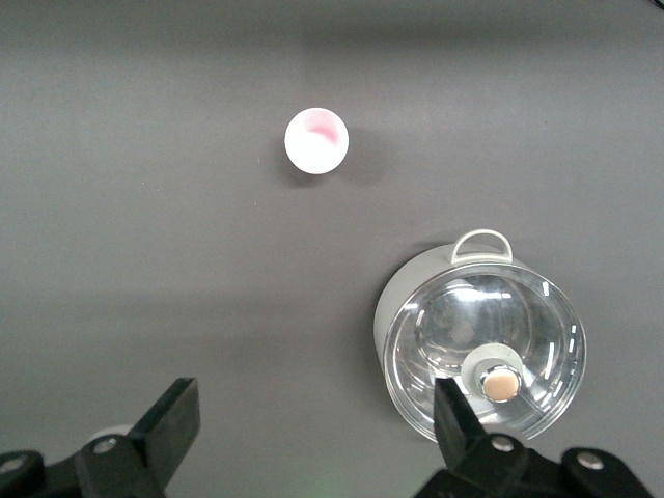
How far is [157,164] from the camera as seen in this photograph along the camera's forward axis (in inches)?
22.45

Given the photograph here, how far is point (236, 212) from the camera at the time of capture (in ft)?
1.91

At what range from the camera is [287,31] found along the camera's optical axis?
0.54m

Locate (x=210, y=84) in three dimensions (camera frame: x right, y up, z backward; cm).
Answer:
(-17.1, 22.8, -54.9)

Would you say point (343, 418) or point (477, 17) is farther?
point (343, 418)

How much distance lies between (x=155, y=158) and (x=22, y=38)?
232 mm

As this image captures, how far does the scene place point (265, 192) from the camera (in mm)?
575

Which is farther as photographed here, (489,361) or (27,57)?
(27,57)

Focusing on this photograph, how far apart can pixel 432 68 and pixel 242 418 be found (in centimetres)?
59.4

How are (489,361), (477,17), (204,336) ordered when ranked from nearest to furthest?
(489,361), (477,17), (204,336)

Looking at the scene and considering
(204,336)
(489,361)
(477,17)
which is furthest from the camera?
(204,336)

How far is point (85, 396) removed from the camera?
638mm

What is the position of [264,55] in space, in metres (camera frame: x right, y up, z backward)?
(-0.096, 0.265, -0.541)

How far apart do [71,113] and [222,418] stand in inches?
19.96

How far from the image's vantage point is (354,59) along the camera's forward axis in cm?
54.0

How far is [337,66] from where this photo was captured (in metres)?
0.54

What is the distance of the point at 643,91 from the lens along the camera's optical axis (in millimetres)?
539

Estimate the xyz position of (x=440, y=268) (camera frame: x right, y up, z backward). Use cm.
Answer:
(12.4, -2.1, -47.2)

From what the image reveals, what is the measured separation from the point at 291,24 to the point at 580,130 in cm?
42.1

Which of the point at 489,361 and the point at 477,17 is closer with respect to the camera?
the point at 489,361

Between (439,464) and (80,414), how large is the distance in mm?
588

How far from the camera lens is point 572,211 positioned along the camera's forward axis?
570mm

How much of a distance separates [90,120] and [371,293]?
1.544 ft
